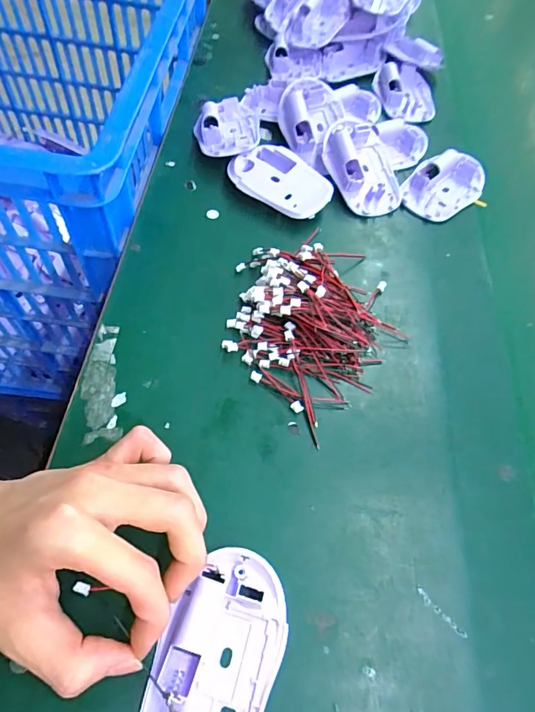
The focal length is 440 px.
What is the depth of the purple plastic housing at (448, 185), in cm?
41.0
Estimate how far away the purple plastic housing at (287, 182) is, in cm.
39.2
